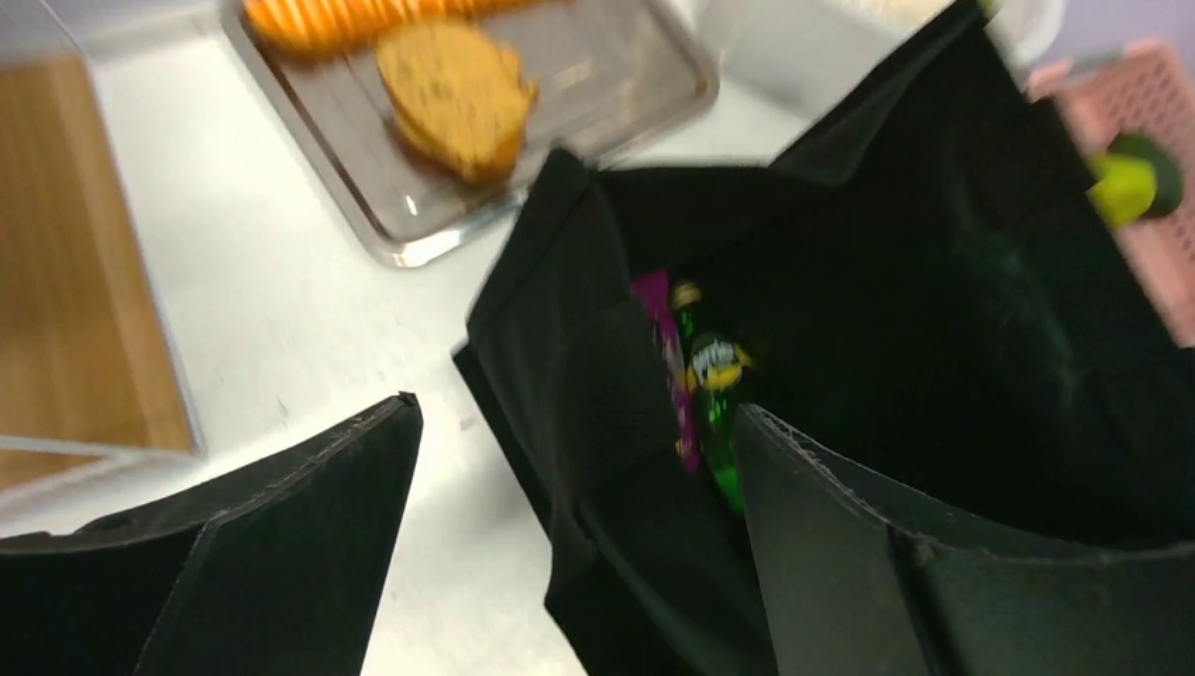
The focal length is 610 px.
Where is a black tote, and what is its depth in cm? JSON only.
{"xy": [902, 259], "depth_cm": 30.9}
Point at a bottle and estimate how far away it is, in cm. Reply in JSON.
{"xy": [715, 358], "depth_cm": 45.2}
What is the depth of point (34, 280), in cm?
38.3
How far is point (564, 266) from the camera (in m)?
0.198
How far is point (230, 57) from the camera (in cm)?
45.7
